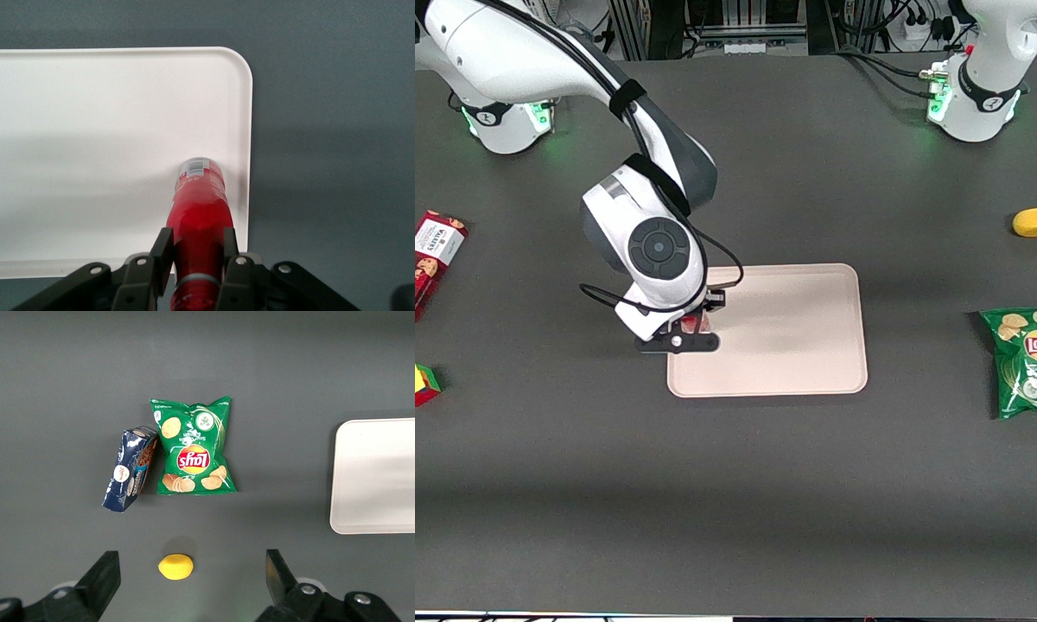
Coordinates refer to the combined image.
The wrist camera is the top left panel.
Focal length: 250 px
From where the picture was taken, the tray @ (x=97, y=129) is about 0.270 meters away.
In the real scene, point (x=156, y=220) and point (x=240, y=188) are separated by 0.109 meters, point to point.
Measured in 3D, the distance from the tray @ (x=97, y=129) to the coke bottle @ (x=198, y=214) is 0.167 meters.
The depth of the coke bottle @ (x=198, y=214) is 0.169 meters.
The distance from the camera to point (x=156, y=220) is 0.305 meters.
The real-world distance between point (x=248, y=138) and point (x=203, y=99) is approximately 0.065 meters.
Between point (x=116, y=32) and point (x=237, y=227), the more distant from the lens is point (x=237, y=227).
